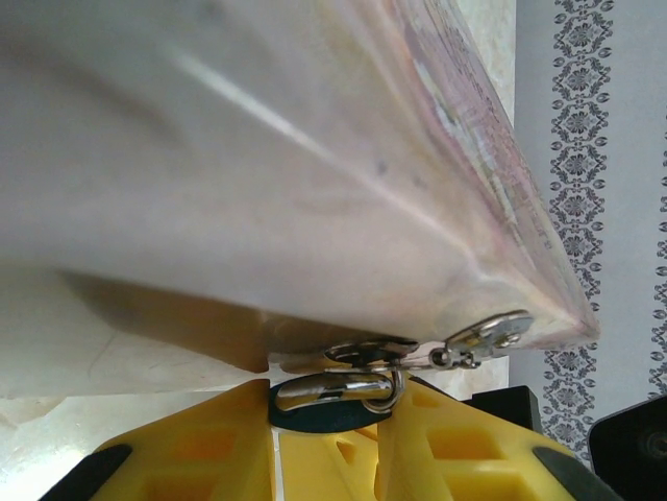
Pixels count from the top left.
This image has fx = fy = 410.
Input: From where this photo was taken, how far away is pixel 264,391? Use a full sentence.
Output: The distance between the lens and pixel 264,391 is 8.4 centimeters.
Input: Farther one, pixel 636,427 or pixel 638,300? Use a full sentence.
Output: Between pixel 636,427 and pixel 638,300, the greater distance from the camera belongs to pixel 638,300.
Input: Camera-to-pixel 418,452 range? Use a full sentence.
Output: Looking through the camera, pixel 418,452 is about 6.3 centimeters away.
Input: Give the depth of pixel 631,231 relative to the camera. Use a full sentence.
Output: From where the picture was taken, pixel 631,231 is about 56.2 centimeters away.
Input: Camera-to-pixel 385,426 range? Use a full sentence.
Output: The distance from the camera to pixel 385,426 is 8.3 centimeters.
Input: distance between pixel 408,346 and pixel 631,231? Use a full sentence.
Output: The actual distance between pixel 408,346 and pixel 631,231 is close to 63.5 centimeters.
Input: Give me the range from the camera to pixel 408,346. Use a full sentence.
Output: The distance from the camera to pixel 408,346 is 7.7 centimeters.
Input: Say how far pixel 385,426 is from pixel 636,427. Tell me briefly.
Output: Straight-line distance, pixel 385,426 to pixel 636,427: 8.7 centimeters.
